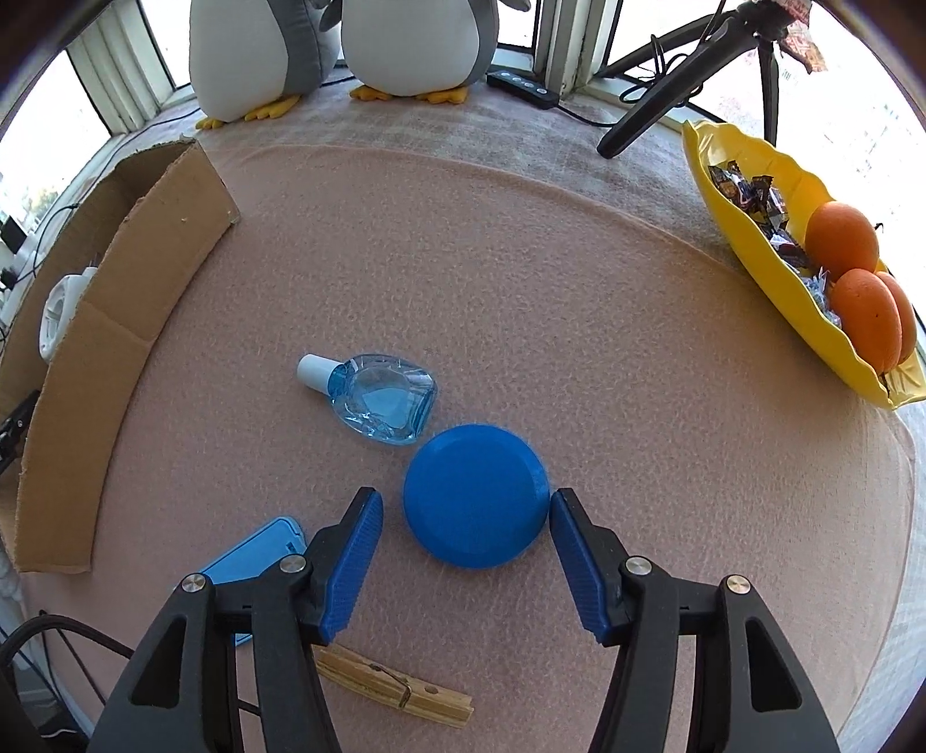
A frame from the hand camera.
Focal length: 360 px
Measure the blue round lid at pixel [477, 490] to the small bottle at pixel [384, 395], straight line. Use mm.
46 millimeters
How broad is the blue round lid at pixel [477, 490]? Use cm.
4.8 centimeters
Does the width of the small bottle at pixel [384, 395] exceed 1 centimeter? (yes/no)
yes
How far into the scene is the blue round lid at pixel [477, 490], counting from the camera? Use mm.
113 millimeters
